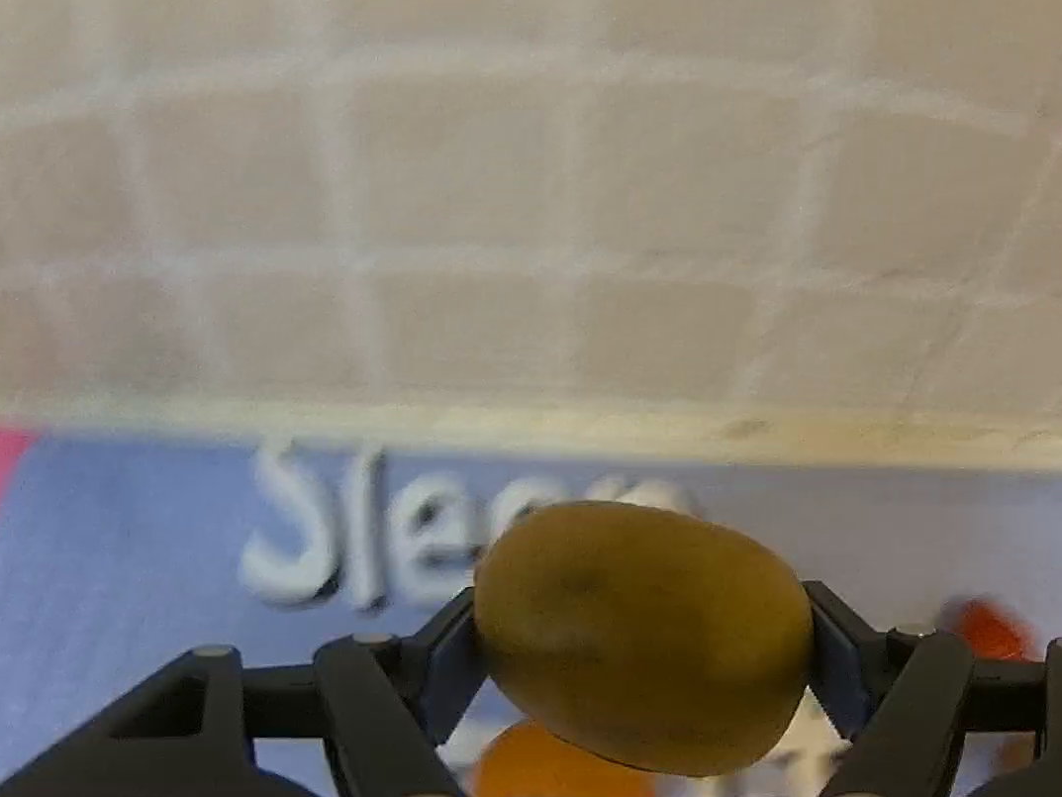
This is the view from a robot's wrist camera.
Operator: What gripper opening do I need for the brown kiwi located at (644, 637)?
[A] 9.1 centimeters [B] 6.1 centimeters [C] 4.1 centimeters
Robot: B
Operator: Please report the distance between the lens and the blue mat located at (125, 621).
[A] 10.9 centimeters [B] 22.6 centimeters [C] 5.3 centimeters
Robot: B
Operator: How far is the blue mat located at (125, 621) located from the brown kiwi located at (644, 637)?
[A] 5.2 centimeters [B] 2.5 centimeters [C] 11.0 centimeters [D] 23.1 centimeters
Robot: D
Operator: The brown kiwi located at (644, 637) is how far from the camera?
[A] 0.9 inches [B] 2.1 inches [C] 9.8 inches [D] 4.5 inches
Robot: D
